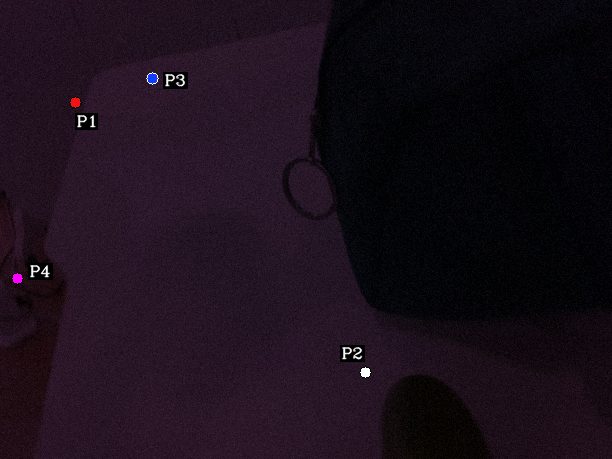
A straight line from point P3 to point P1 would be 111 cm long.
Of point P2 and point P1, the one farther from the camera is point P1.
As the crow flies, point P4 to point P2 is 159 cm.
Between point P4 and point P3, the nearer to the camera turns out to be point P3.
